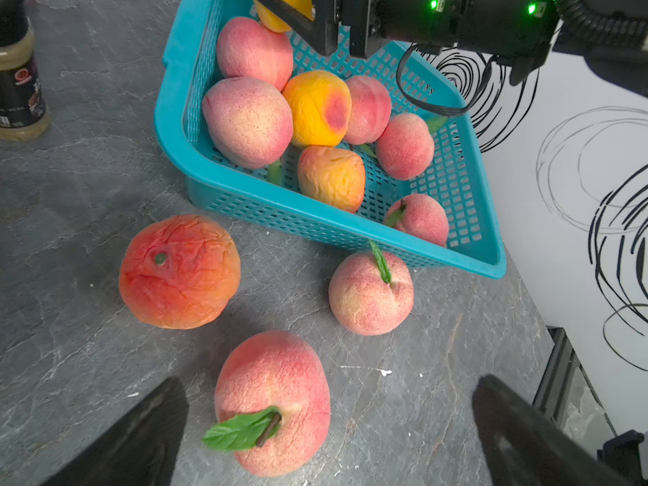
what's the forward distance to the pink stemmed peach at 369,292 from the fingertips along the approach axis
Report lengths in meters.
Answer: 0.141 metres from the fingertips.
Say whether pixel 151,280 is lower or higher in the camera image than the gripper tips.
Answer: In the camera image, pixel 151,280 appears higher than the gripper tips.
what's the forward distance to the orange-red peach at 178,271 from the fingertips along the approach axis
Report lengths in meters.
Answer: 0.081 metres from the fingertips.
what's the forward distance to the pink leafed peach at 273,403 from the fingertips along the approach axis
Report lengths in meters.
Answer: 0.054 metres from the fingertips.
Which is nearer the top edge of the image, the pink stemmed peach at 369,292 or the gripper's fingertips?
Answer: The pink stemmed peach at 369,292 is nearer the top of the image than the gripper's fingertips.
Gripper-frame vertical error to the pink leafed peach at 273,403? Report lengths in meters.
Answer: The gripper's vertical error to the pink leafed peach at 273,403, expressed in its own frame, is 0.089 metres down.
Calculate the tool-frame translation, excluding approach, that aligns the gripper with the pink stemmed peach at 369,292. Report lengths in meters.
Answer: You'd move 0.035 metres to the right and 0.082 metres down.
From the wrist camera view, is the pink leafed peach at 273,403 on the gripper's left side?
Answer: Yep
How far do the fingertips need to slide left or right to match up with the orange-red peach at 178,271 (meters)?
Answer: 0.086 metres to the left.
